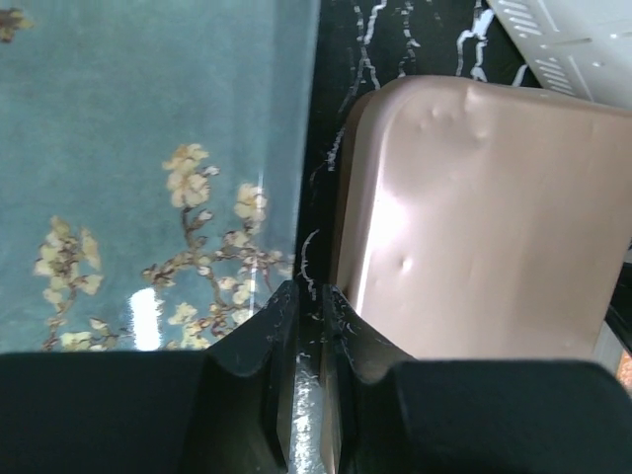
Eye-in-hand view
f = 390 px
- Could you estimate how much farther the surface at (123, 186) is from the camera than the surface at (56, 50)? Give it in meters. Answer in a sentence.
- The surface at (123, 186) is 0.02 m farther back.
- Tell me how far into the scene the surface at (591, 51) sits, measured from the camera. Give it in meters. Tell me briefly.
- Close to 0.20 m.
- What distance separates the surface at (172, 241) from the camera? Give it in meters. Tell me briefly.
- Approximately 0.16 m.
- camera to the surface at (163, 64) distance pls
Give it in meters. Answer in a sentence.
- It's roughly 0.14 m from the lens.
